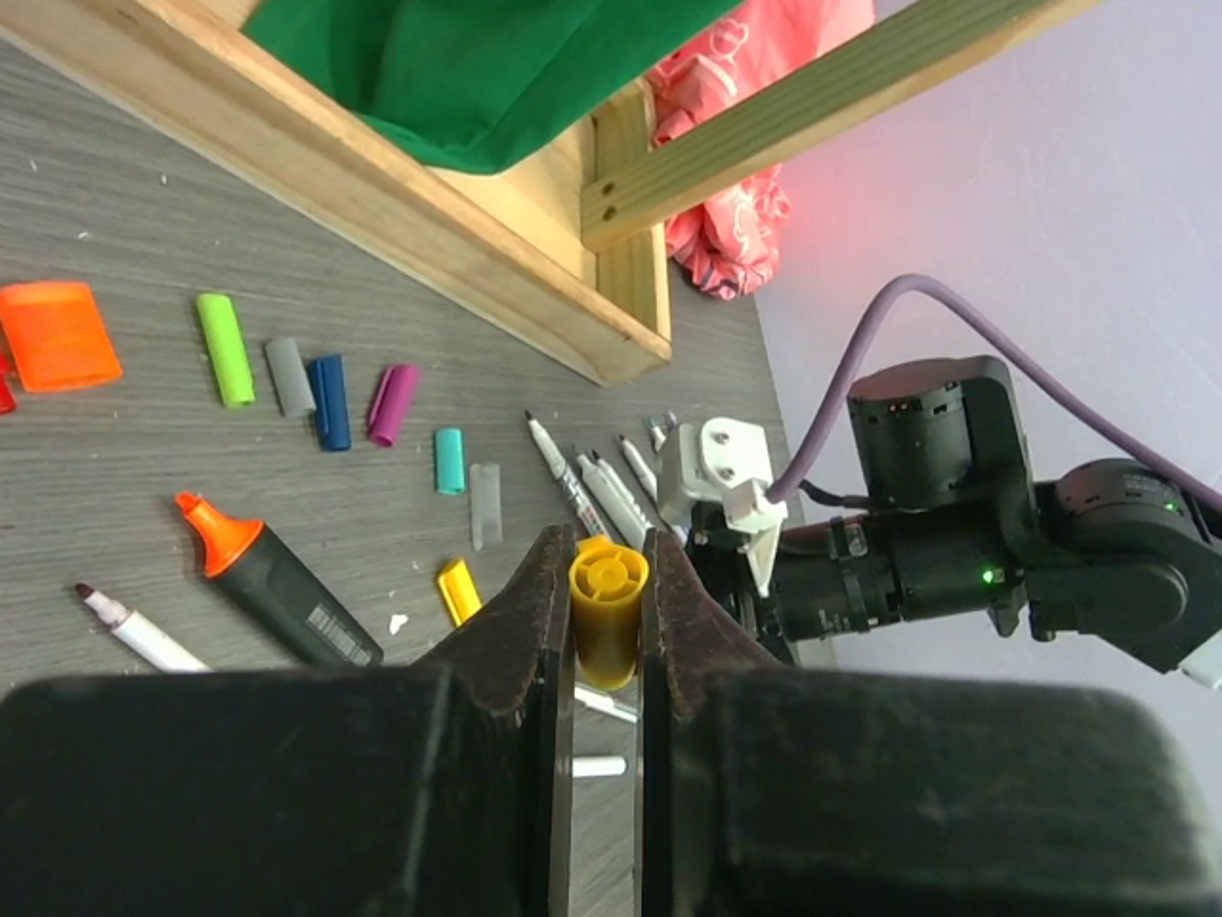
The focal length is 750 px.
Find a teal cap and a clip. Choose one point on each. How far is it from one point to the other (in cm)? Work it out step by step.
Teal cap: pixel (447, 440), depth ≈ 36.1 cm
Clip: pixel (325, 373), depth ≈ 31.0 cm
Difference in the image plane ≈ 4.8 cm
Depth difference = 36.1 - 31.0 = 5.1 cm
Total distance = √(difference in the image plane² + depth difference²) = √(4.8² + 5.1²) = 7.0 cm
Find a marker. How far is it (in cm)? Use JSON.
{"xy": [128, 625], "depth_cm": 23.1}
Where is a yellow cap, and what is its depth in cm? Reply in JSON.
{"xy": [608, 574], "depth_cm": 11.6}
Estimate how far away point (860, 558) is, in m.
0.347
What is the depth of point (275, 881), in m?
0.030
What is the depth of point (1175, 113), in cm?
62.1
